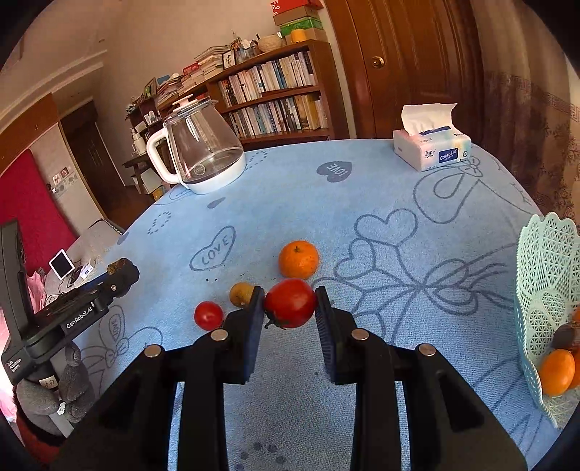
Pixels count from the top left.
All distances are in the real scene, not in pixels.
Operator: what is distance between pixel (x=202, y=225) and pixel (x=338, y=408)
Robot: Around 0.32 m
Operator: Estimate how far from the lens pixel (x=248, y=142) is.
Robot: Around 1.47 m
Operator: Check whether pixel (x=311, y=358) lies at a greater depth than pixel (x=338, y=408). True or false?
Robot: True
